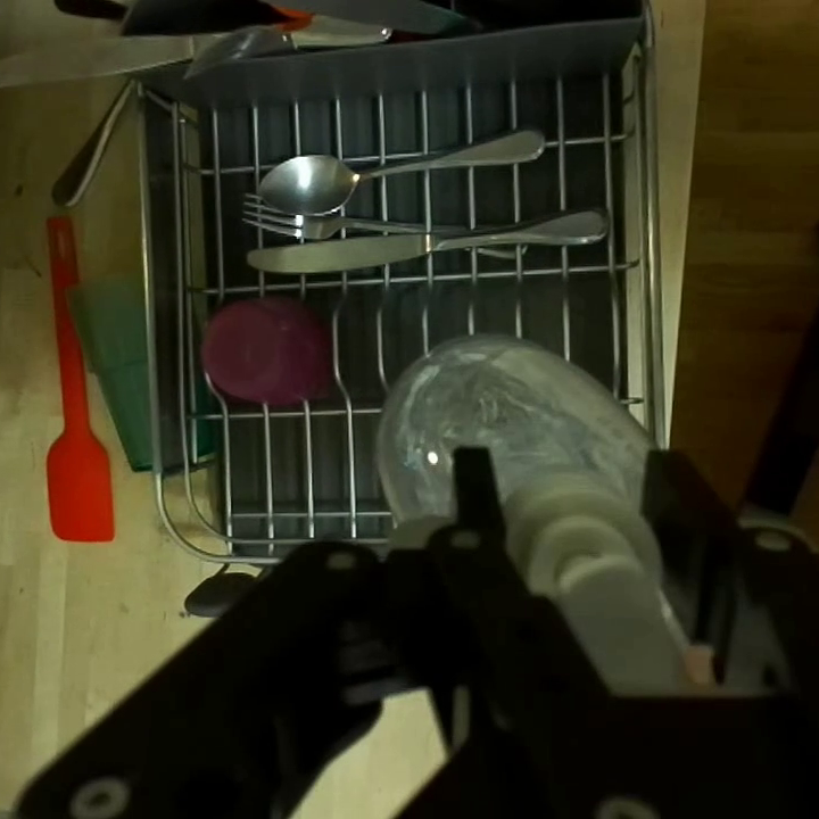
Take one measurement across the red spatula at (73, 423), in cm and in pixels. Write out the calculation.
Physical size ≈ 26.0 cm
Opposite edges: (58, 217), (83, 541)
Size in pixels = √((83 − 58)² + (541 − 217)²) = 325 px
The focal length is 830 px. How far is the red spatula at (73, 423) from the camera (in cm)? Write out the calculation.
Depth = focal length × physical size / size in pixels = 830 × 26.0 / 325 = 66.4 cm
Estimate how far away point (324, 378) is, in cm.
55.0
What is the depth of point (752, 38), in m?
1.398
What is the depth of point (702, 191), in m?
1.419
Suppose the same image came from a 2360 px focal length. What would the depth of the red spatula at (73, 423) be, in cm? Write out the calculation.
Depth = focal length × physical size / size in pixels = 2360 × 26.0 / 325 = 188.8 cm
